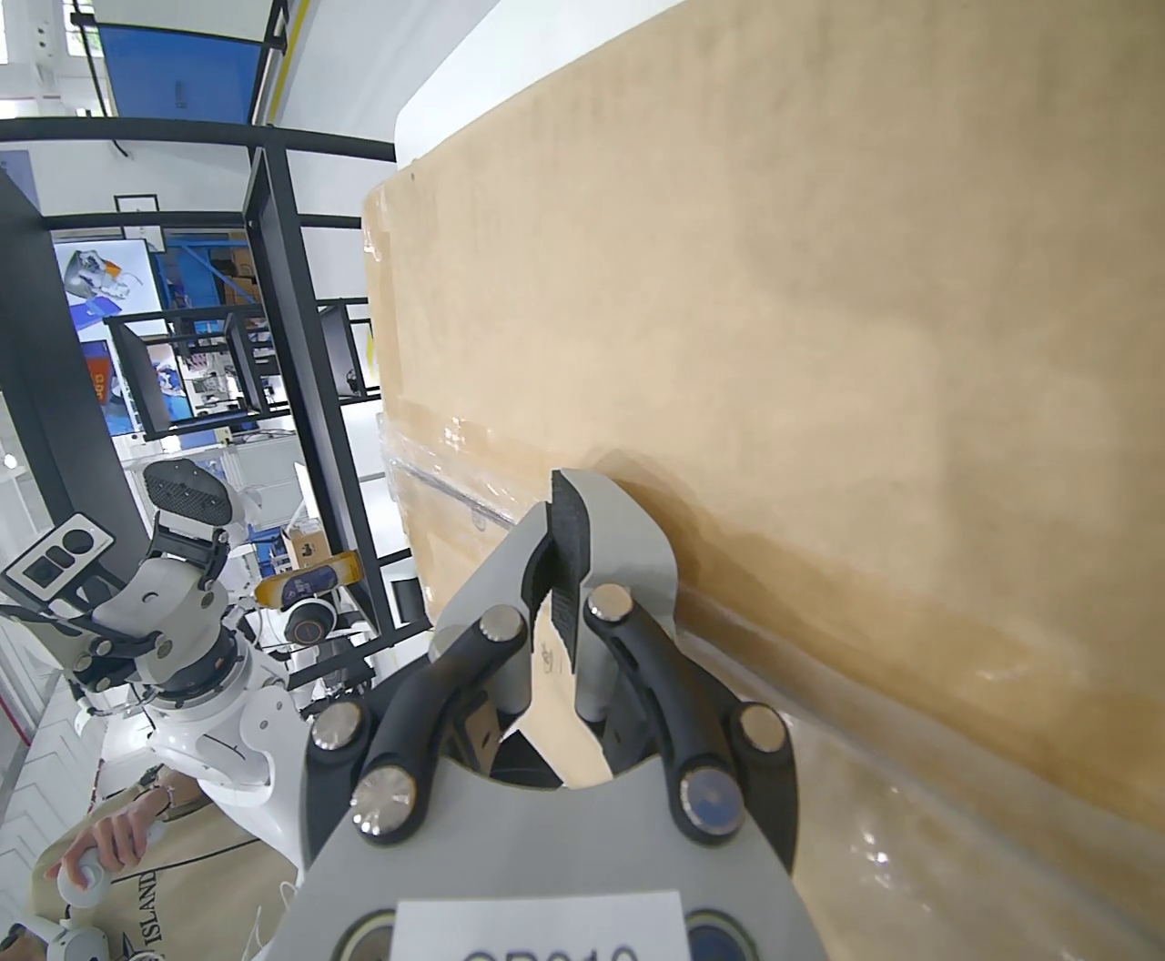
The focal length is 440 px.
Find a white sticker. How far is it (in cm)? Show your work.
Position in the image: (499, 935)
Edge pixels: (395, 925), (684, 925)
Size in pixels = 684 - 395 = 289 px
Actual size ≈ 3.4 cm
Depth = focal length × actual size / size in pixels = 440 × 3.4 / 289 = 5.2 cm
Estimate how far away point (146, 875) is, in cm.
55.3
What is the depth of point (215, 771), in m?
0.324
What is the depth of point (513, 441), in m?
0.163
